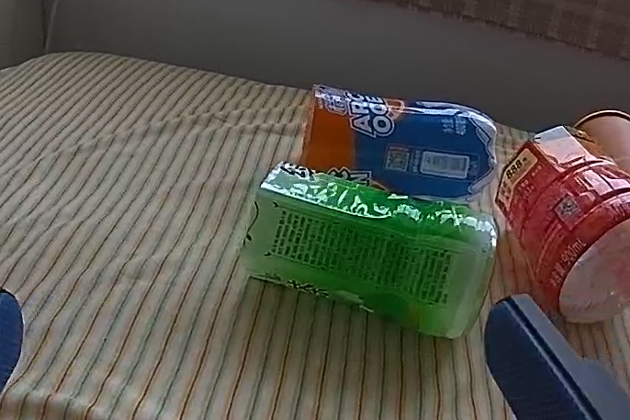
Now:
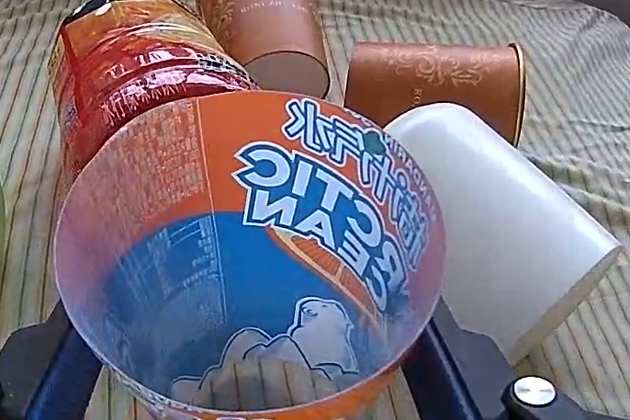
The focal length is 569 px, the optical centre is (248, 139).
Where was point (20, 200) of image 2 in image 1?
hidden
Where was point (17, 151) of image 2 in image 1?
hidden
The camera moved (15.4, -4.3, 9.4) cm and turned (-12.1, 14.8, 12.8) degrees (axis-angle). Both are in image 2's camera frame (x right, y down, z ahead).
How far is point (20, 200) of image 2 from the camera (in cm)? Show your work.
In image 1: hidden, so can't triangulate
Depth ≈ 24.9 cm
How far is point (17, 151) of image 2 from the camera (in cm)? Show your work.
In image 1: hidden, so can't triangulate
Depth ≈ 27.2 cm
